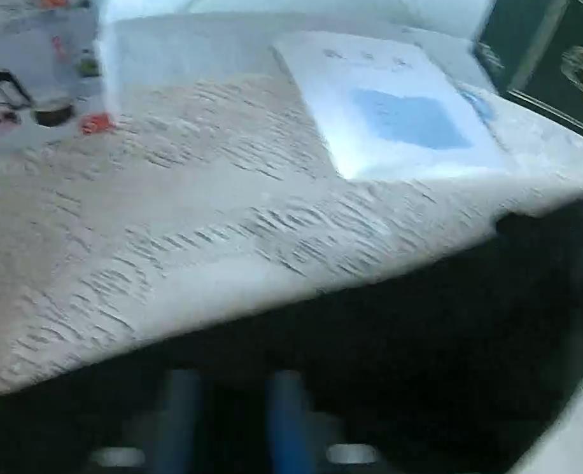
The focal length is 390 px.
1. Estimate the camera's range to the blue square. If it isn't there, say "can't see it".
Roughly 0.32 meters.
